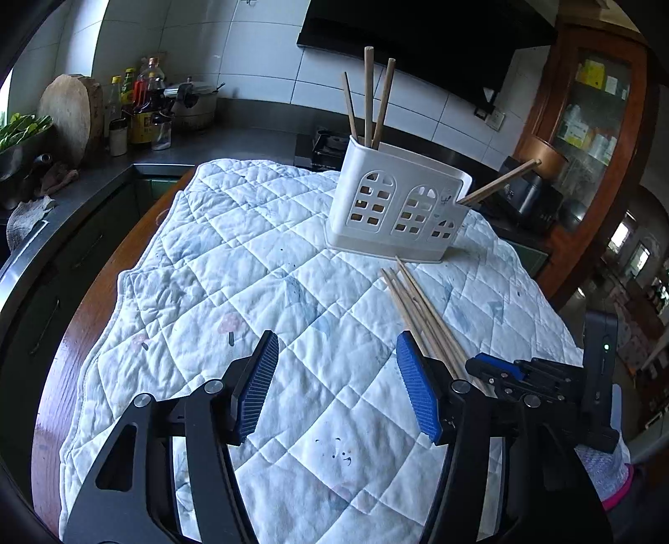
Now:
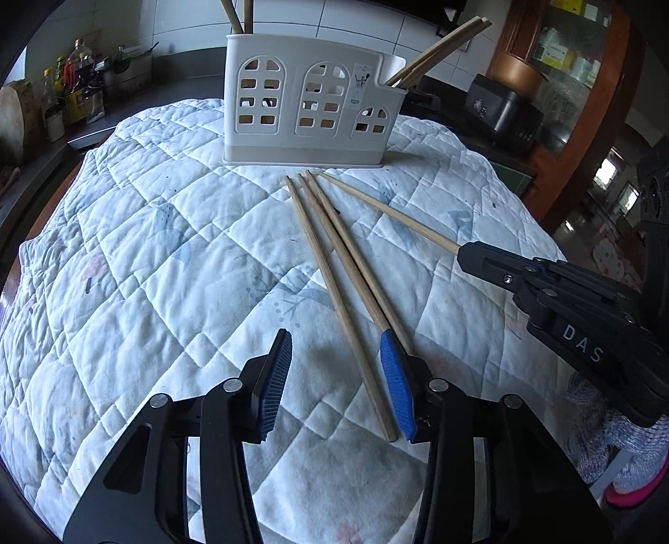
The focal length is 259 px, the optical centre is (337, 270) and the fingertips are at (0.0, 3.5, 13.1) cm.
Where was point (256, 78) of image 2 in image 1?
[373, 188]
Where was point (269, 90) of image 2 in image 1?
[380, 199]
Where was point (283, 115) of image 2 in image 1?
[385, 220]
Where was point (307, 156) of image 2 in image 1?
[393, 251]
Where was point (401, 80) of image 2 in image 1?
[469, 201]
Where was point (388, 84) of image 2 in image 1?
[460, 203]
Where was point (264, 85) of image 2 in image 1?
[378, 194]
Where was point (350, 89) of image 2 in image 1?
[436, 206]
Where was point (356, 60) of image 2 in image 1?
[445, 186]
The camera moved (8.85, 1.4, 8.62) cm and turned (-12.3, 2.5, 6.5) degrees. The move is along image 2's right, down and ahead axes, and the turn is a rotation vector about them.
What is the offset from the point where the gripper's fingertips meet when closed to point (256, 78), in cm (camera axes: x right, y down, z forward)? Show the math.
In image 1: (373, 188)
Lens distortion: too large to triangulate
Depth ≈ 17.7 cm
Right of the camera ≈ -7.3 cm
Down from the camera ≈ -17.3 cm
From the fingertips = (right, down, depth) - fingertips = (-7.3, -17.3, 17.7) - (0.0, 3.5, 13.1) = (-7.3, -20.8, 4.6) cm
Between the fingers? no
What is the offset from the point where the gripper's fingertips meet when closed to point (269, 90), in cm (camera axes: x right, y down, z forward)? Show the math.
In image 1: (380, 199)
Lens distortion: too large to triangulate
Depth ≈ 19.0 cm
Right of the camera ≈ -6.3 cm
Down from the camera ≈ -16.7 cm
From the fingertips = (right, down, depth) - fingertips = (-6.3, -16.7, 19.0) - (0.0, 3.5, 13.1) = (-6.3, -20.2, 5.9) cm
Between the fingers? no
